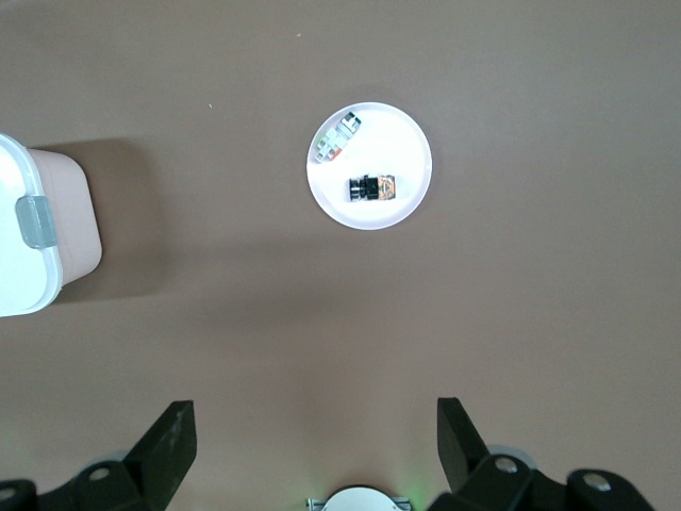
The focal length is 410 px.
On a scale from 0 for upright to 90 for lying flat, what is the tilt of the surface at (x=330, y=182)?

85°.

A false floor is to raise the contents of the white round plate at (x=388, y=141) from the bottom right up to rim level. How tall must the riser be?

1 centimetre.

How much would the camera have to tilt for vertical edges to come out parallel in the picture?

78°.

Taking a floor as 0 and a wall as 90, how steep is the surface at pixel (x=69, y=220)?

79°.

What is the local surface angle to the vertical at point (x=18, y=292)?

89°.

